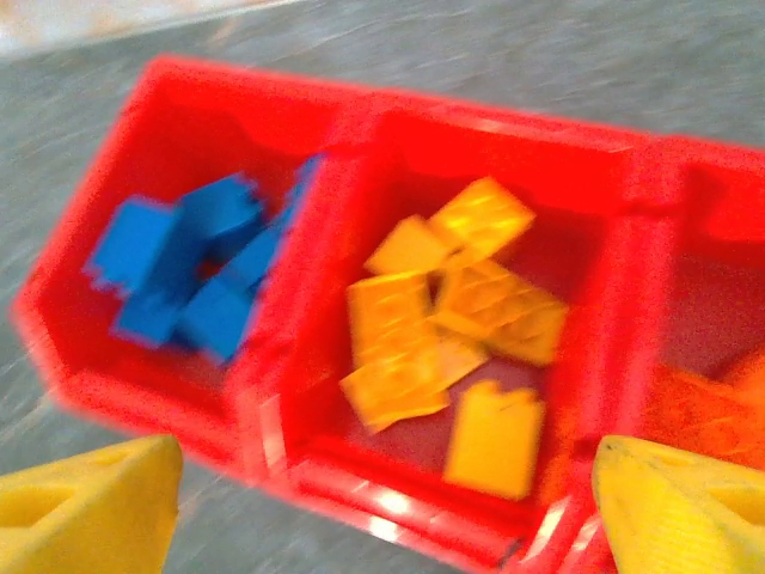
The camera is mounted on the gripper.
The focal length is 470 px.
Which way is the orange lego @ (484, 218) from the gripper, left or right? right
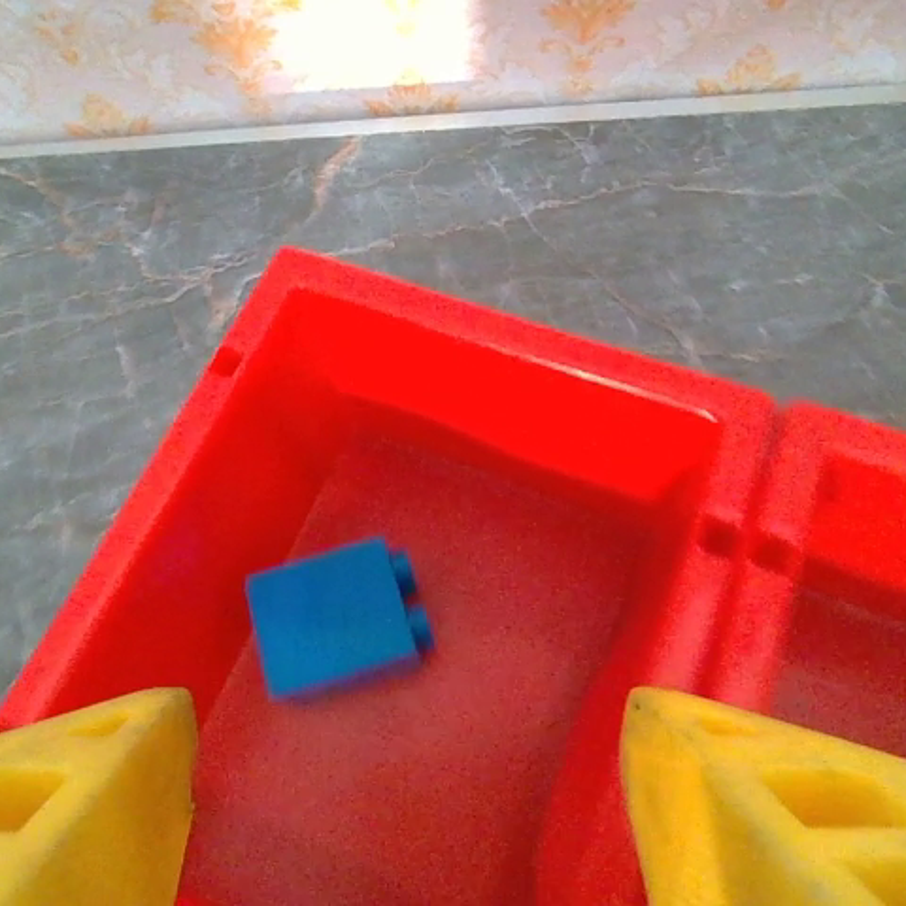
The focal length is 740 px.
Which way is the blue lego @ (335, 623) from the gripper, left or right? left
